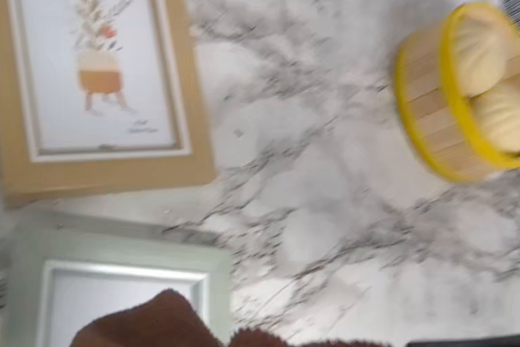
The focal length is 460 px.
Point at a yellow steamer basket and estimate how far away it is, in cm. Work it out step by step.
Location: (444, 135)
Opposite edges: (446, 18), (495, 173)
Size in pixels = √((495 - 446)² + (173 - 18)²) = 163 px
True size ≈ 14.3 cm
Distance from the camera = focal length × true size / size in pixels = 460 × 14.3 / 163 = 40.4 cm
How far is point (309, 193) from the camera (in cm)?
38.9
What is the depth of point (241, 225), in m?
0.353
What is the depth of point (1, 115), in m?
0.269
